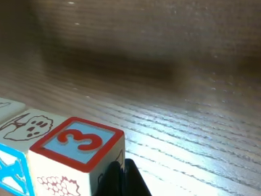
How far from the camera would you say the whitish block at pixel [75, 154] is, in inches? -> Maybe 3.7 in.
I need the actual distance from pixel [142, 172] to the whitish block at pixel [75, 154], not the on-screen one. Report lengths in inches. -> Roughly 3.7 in in a straight line.
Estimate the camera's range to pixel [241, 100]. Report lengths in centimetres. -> 14.3 cm.
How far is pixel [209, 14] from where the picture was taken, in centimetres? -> Somewhere near 14.4 cm.
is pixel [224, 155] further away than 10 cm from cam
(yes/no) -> Yes
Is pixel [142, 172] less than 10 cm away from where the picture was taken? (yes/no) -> No
